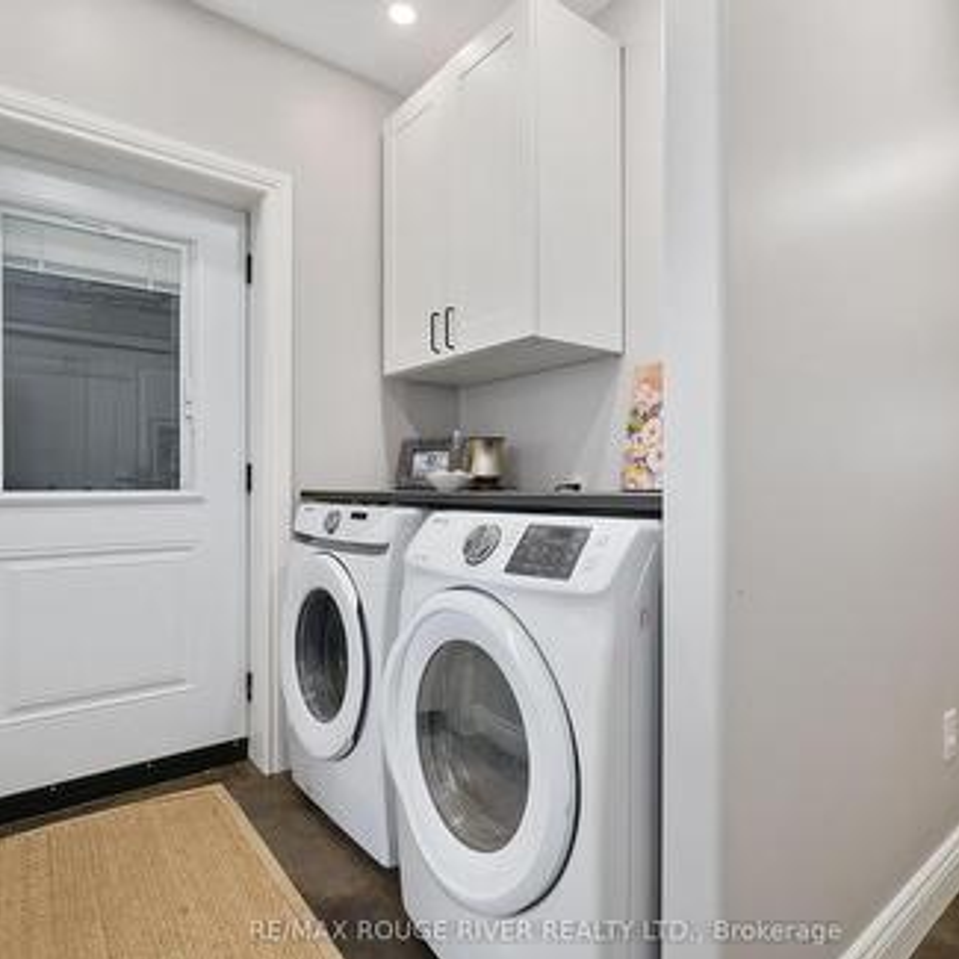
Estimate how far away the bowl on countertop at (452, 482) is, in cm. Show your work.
Edge pixels: (427, 480), (471, 480)
Real size: about 14.9 cm
Size in the image = 471 - 427 = 44 px
Focal length: about 640 px
Distance from the camera = focal length * real size / size in the image = 640 * 14.9 / 44 = 216.7 cm
